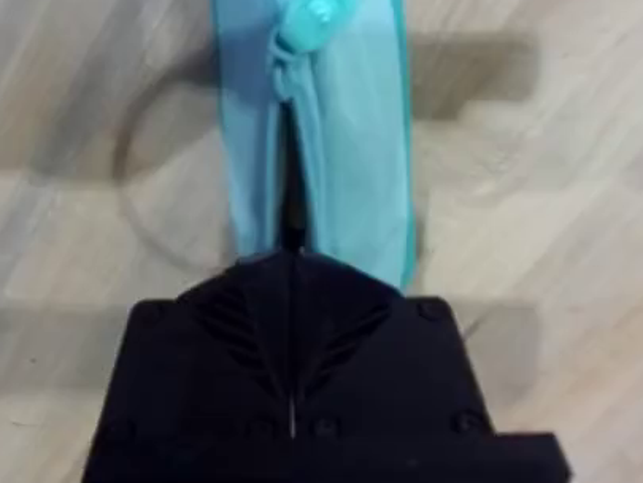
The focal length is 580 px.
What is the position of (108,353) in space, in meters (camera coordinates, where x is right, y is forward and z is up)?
(-0.128, 0.345, -0.067)

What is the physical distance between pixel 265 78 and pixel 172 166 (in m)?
0.123

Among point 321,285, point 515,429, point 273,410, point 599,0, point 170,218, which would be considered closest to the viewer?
point 273,410

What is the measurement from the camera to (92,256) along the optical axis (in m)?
0.323

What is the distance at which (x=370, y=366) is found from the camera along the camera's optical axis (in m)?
0.148

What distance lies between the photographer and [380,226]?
21.7 cm

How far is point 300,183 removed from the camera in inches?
7.87

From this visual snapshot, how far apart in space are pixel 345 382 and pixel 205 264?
194 millimetres

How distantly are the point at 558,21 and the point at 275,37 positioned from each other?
15.1cm

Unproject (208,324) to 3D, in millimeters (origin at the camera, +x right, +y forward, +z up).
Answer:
(-32, 161, -23)

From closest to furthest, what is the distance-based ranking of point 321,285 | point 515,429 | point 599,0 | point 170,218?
point 321,285
point 599,0
point 170,218
point 515,429

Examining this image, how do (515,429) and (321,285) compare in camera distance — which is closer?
(321,285)

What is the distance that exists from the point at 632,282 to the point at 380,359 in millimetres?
223

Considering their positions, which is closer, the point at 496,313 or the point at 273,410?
the point at 273,410

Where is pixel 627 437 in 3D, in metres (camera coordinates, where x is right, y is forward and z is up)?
(0.176, 0.349, -0.113)

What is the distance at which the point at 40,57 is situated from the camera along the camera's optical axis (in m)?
0.286

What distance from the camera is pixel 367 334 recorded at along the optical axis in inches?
6.28

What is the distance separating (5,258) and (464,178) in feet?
0.851

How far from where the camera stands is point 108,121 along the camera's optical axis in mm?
296

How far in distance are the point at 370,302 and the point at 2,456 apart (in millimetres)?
330

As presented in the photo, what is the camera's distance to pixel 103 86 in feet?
0.951

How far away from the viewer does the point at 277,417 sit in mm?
132

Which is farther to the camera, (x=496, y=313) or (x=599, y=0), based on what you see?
(x=496, y=313)
